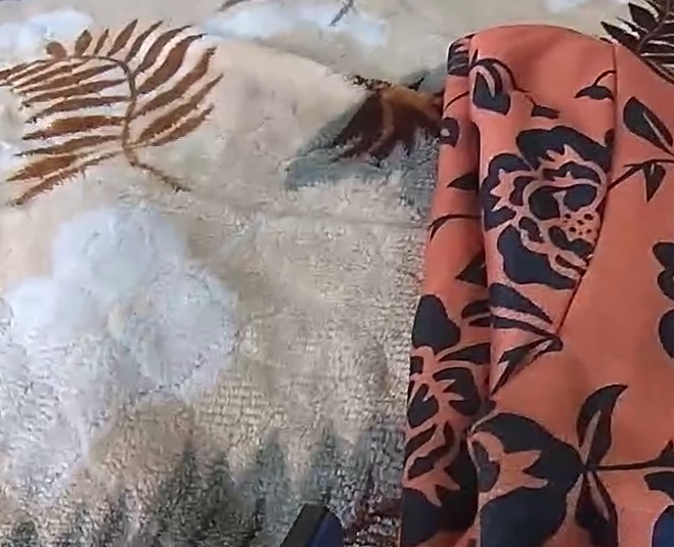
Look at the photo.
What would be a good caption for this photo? A folded orange cloth with dark flowers lies on a plush beige blanket with leaf designs.
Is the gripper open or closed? It can't be told, because at most a small dark blue tip of it shows at the bottom edge.
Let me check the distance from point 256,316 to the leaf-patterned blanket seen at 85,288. about 62 mm
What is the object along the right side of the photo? Folded orange floral cloth
